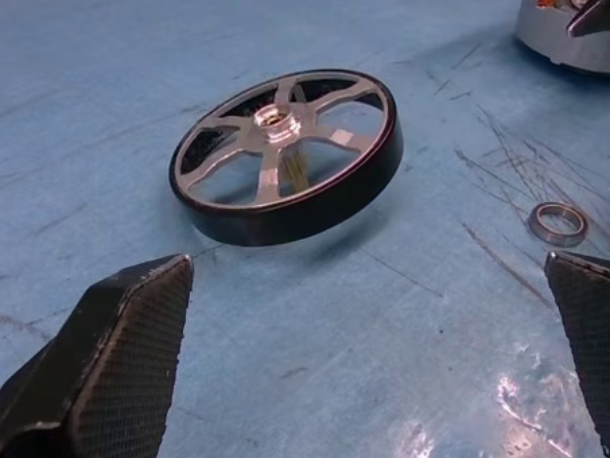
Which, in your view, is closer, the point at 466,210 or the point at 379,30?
the point at 466,210

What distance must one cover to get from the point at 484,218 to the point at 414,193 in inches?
1.10

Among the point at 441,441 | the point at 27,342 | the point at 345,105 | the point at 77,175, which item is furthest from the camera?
the point at 345,105

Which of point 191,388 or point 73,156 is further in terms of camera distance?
point 73,156

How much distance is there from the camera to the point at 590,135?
0.231 meters

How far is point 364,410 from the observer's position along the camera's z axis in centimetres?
13.8

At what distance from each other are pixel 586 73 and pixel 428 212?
14.7 cm

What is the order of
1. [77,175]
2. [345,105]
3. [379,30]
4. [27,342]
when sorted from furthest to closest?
[379,30] > [345,105] > [77,175] > [27,342]

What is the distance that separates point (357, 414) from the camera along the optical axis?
0.450ft

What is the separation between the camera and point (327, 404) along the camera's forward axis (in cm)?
13.9

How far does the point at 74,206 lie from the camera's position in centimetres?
20.2

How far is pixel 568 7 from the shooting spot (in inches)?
10.44

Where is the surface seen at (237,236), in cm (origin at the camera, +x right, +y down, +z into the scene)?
(-2.1, 0.2, 17.1)

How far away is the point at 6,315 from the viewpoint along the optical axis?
16.5 cm

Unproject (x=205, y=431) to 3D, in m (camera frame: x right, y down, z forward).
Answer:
(-0.025, 0.051, 0.134)

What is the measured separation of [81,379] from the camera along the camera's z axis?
65 millimetres

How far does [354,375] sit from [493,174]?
10.9 centimetres

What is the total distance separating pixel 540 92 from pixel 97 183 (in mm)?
212

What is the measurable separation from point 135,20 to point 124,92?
10.3cm

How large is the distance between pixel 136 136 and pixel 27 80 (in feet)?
0.322

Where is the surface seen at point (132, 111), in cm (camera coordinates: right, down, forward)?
(-8.2, -5.6, 25.5)

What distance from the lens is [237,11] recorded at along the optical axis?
35.2 cm
